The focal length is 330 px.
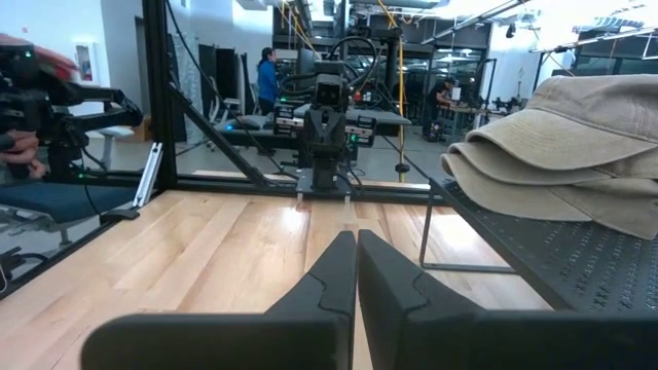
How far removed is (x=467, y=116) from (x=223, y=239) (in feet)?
16.329

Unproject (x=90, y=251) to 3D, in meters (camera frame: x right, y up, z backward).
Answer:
(-0.350, -0.095, -0.485)

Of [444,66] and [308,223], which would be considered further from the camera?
[444,66]

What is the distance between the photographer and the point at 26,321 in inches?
13.59

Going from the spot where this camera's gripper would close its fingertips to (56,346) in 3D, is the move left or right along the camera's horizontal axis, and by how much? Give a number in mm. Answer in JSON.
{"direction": "left", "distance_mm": 272}

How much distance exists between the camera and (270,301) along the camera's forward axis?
0.403 m

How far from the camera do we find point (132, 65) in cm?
503.0

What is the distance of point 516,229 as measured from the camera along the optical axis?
1.042 feet

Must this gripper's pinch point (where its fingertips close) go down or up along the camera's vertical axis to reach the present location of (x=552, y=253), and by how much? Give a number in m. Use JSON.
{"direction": "down", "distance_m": 0.038}

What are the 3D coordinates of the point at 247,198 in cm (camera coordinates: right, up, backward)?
(-18.0, -2.7, -73.8)

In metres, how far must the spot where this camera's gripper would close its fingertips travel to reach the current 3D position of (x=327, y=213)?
0.582

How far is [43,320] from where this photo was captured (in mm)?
348

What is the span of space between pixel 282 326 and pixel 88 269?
0.526m

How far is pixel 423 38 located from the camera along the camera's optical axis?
504.8 cm

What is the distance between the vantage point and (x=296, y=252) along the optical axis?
0.524m

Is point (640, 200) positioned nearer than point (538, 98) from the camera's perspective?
Yes

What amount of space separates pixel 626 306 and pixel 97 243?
62.5 centimetres

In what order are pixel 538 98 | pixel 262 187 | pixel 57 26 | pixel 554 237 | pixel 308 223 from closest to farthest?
pixel 554 237 < pixel 538 98 < pixel 308 223 < pixel 262 187 < pixel 57 26

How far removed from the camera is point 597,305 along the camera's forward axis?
0.703ft

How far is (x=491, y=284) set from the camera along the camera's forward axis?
18.80 inches

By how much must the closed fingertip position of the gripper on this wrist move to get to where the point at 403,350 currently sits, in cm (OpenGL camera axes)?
(0.4, -1.2, 4.7)

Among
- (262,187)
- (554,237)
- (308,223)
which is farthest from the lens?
(262,187)

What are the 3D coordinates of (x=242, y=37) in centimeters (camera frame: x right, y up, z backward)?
(-118.7, 204.9, -454.9)

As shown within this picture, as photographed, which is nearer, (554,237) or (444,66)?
(554,237)

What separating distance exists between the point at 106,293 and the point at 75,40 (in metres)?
5.590

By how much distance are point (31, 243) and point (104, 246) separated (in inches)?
3.39

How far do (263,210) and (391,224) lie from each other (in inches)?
10.21
